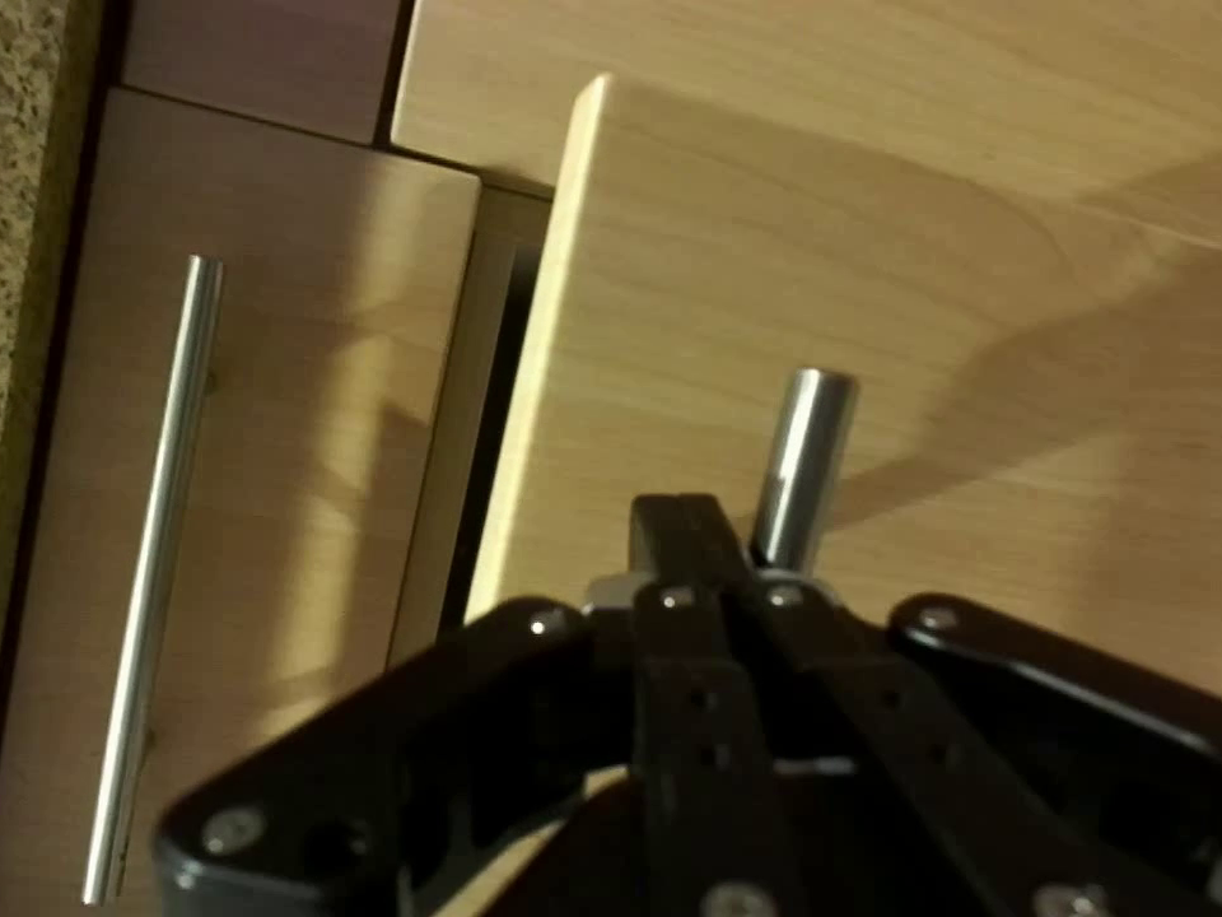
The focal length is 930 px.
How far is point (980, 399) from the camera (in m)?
0.197
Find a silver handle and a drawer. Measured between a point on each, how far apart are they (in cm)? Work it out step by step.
Silver handle: at (199, 313), depth ≈ 28.0 cm
Drawer: at (335, 224), depth ≈ 31.0 cm
Offset across the image ≈ 4.9 cm
Depth offset = 31.0 - 28.0 = 3.0 cm
Total distance = sqrt(offset across the image^2 + depth offset^2) = sqrt(4.9^2 + 3.0^2) = 5.7 cm
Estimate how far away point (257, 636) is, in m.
0.326
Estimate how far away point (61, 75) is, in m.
0.265
